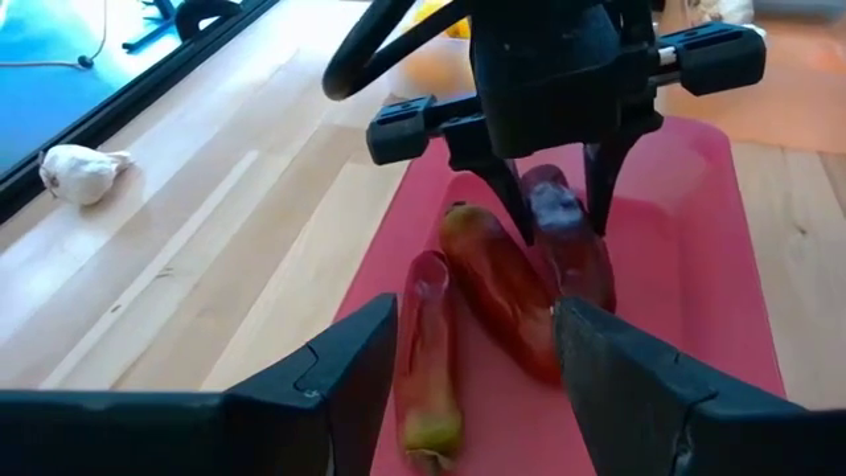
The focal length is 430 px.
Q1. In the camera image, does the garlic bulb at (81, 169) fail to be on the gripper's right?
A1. Yes.

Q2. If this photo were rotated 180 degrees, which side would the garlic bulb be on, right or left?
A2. Right.

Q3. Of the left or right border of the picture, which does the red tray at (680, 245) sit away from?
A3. Left.

